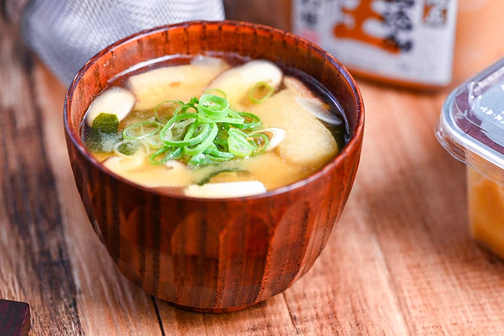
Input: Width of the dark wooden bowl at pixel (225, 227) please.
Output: about 4.3 inches
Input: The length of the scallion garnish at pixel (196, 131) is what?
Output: about 2.3 inches
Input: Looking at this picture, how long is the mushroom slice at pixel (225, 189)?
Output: about 1.2 inches
